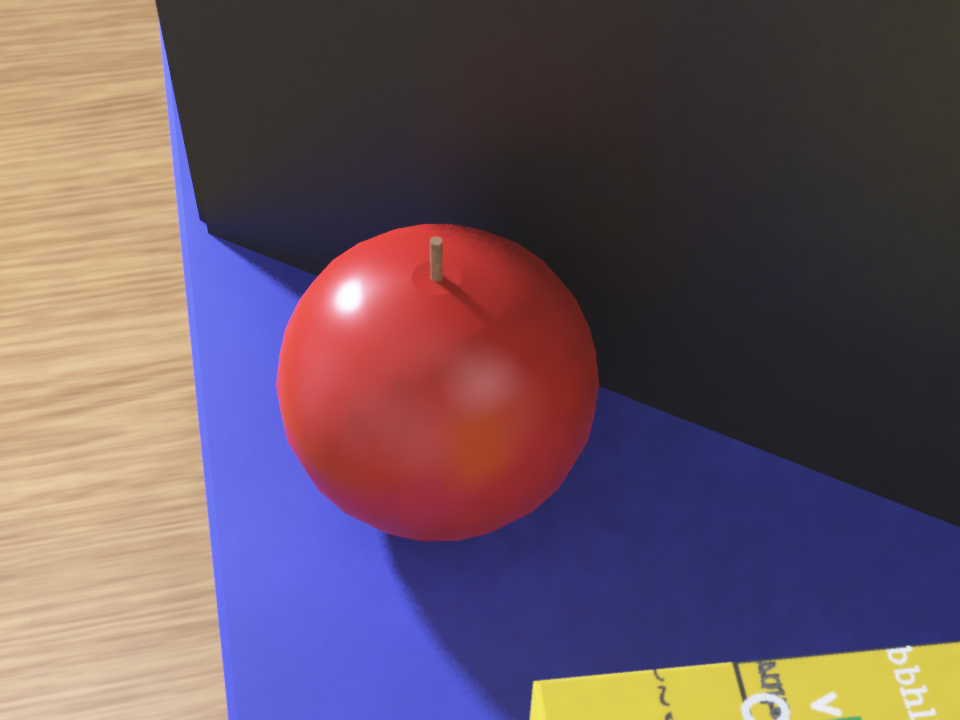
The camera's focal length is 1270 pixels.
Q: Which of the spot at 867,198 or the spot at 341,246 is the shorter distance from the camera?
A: the spot at 867,198
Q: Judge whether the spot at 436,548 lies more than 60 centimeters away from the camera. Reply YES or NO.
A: NO
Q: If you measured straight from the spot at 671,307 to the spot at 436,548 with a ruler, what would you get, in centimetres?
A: 7.8 centimeters
